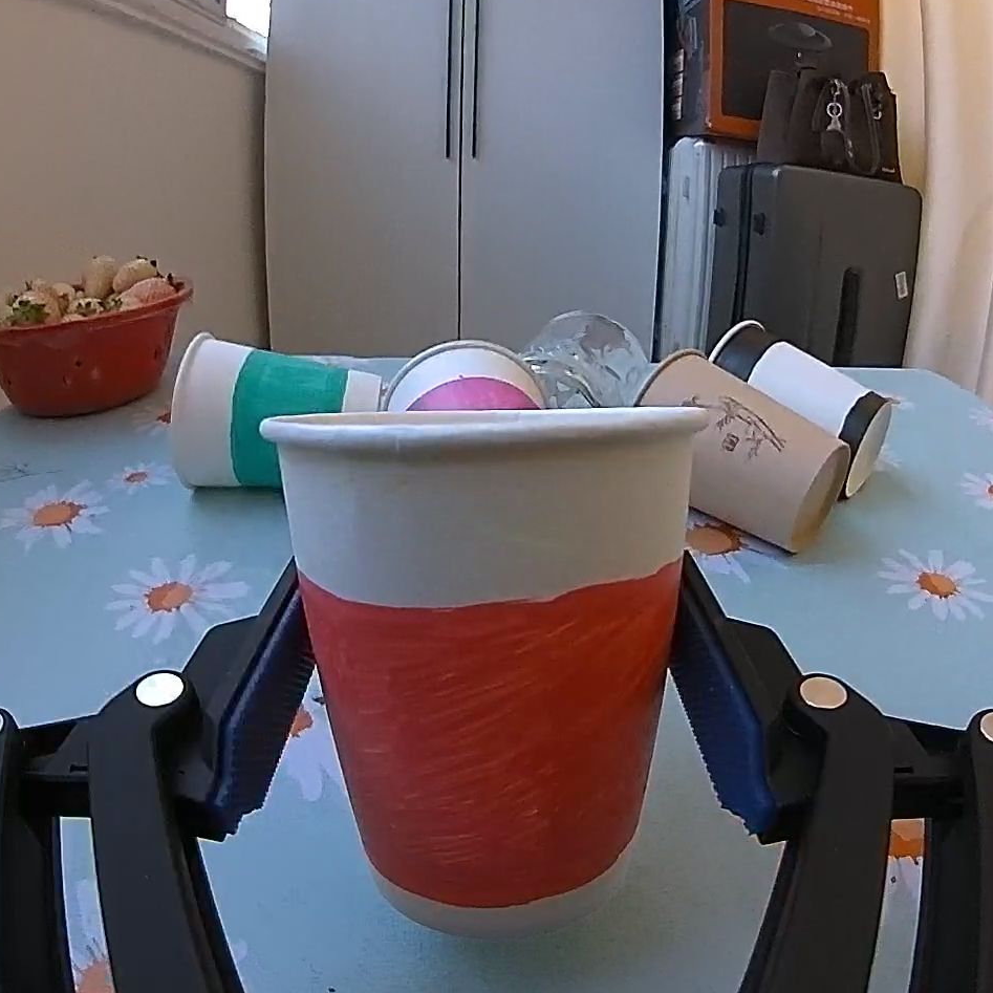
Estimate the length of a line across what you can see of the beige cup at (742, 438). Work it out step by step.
Real size ≈ 5.7 cm
Edges: (699, 510), (768, 397)
Size in pixels = √((768 − 699)² + (510 − 397)²) = 132 px
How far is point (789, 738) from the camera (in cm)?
7.1
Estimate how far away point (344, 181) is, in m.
1.538
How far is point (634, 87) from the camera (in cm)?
146.1
